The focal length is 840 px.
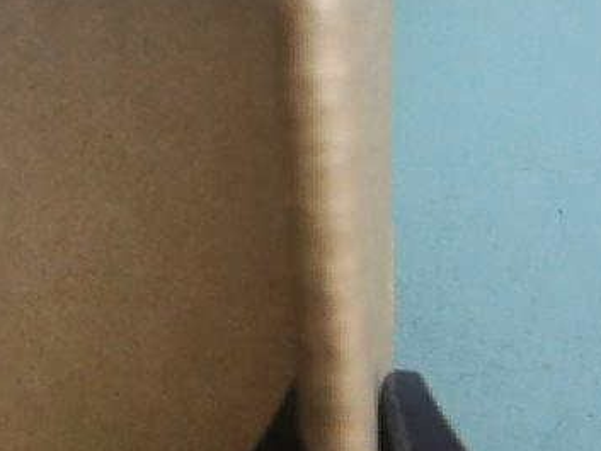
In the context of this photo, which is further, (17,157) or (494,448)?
(494,448)

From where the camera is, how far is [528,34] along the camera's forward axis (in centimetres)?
39.8

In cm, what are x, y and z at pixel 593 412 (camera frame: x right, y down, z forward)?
(12.2, 7.8, 34.7)

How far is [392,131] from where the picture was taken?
386 mm

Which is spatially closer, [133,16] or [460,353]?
[133,16]

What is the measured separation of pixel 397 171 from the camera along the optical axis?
379 mm

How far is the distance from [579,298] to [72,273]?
0.264 meters

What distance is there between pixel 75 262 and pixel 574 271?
26.6cm

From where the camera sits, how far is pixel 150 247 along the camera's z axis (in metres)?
0.150

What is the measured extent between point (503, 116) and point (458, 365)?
118 mm

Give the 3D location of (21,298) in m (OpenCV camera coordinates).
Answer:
(-0.050, 0.013, 0.156)

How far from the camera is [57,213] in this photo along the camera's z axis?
0.493 ft

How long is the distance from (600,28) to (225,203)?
12.23 inches

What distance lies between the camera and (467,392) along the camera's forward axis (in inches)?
13.79

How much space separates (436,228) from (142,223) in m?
0.239

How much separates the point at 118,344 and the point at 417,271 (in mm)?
226

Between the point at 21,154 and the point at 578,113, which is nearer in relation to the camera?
the point at 21,154

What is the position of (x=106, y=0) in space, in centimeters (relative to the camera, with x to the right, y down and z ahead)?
(-3.2, -3.7, 14.0)

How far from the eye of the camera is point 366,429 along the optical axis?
0.092 meters

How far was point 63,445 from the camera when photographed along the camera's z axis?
16.3cm

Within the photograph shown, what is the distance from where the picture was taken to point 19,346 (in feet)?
0.521
